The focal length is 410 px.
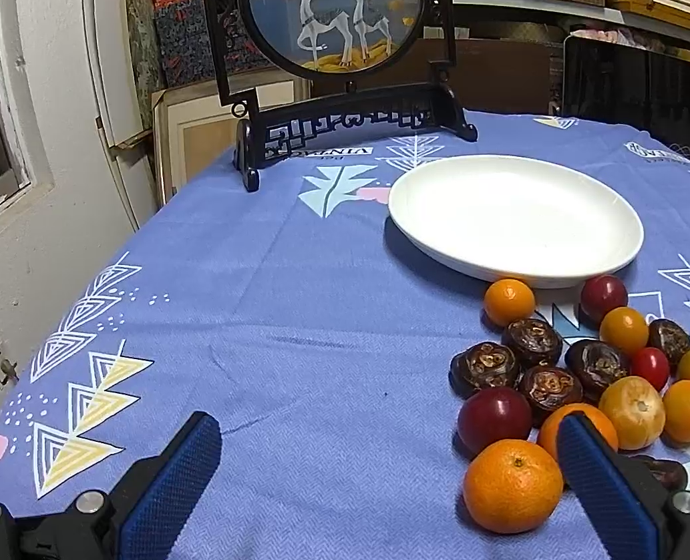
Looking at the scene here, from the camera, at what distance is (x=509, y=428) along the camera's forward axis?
0.185 metres

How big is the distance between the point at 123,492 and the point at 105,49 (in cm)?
164.5

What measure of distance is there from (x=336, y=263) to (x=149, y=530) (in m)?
0.323

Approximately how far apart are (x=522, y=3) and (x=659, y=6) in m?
0.518

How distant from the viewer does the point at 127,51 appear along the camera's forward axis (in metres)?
1.266

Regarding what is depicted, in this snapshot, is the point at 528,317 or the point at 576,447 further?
the point at 528,317

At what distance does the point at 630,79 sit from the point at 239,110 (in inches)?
49.48

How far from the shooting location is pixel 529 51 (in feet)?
3.725

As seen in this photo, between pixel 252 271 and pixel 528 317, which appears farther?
pixel 252 271

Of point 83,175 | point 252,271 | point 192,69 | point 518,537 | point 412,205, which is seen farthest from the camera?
point 192,69

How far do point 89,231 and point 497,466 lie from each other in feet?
4.922

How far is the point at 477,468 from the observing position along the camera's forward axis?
162mm

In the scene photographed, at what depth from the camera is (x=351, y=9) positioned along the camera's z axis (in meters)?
0.544

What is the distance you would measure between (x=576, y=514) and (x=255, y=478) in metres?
0.173

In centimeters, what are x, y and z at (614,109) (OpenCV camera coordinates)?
(89.1, -60.0, 108.4)

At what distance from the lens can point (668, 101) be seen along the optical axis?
1001 millimetres

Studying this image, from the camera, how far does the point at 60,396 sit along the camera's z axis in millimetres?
260

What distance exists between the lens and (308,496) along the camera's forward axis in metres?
0.193

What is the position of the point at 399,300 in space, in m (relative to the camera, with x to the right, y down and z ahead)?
(0.043, 0.016, 0.325)

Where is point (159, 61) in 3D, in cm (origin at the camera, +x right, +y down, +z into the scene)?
(-81.4, -93.3, 145.3)

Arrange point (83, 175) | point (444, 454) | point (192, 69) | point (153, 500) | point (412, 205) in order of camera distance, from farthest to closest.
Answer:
point (192, 69) > point (83, 175) > point (412, 205) > point (444, 454) > point (153, 500)

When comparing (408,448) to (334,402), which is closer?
(408,448)

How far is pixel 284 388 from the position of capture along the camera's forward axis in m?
0.262
